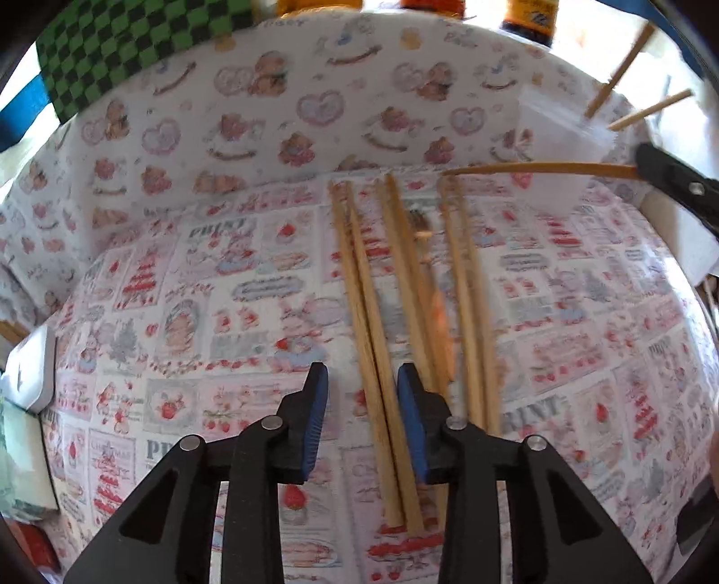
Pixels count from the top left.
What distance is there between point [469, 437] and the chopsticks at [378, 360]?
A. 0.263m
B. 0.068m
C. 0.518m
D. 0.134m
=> B.
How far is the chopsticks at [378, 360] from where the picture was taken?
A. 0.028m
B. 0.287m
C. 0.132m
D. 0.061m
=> C.
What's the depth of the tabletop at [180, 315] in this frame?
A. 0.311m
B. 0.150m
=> B.
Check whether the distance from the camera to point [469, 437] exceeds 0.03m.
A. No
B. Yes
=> B.
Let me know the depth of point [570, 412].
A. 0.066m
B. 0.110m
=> B.
